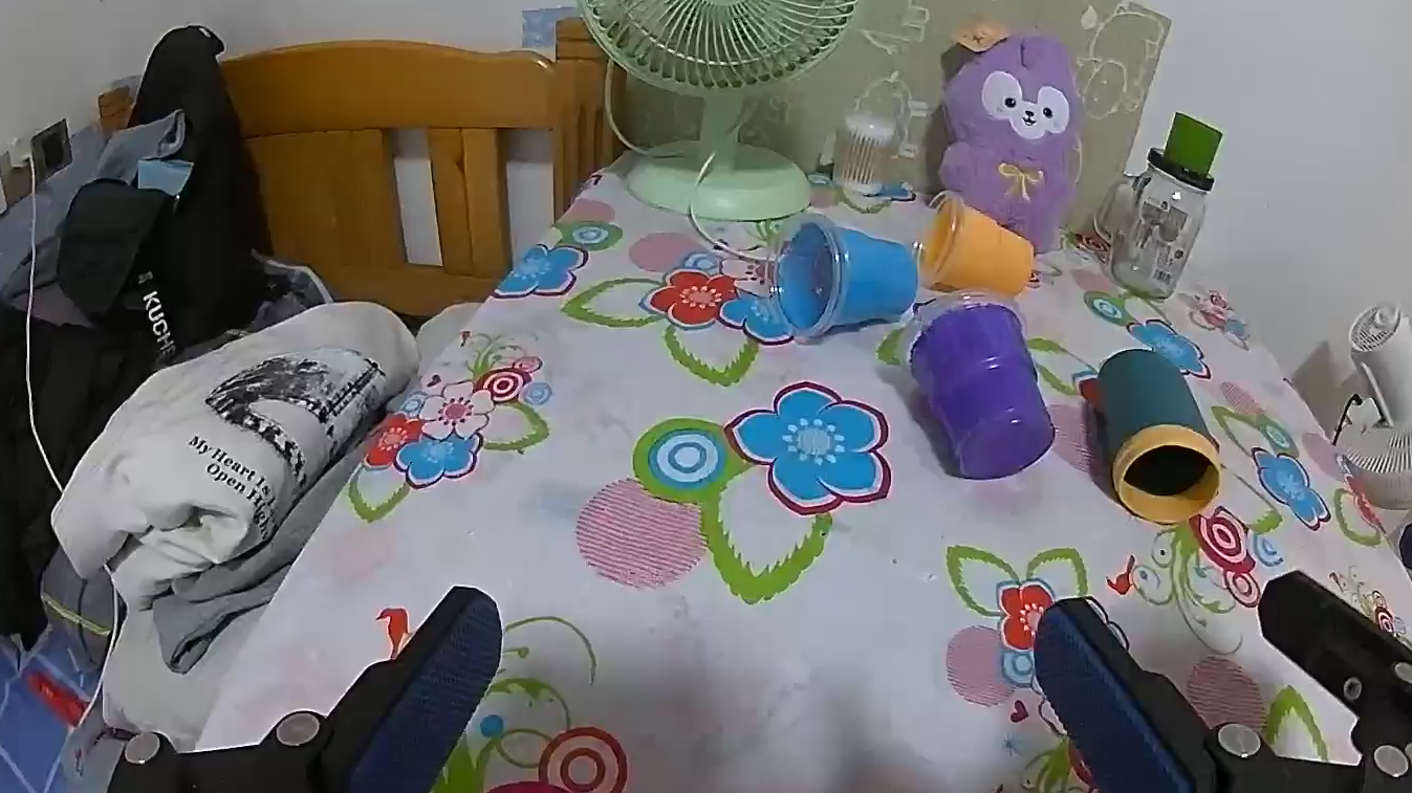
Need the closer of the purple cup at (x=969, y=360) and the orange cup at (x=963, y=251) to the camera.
The purple cup.

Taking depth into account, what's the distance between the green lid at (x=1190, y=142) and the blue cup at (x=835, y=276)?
41.4 cm.

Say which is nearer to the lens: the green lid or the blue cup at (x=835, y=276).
The blue cup.

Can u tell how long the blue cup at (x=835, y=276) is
9.4 cm.

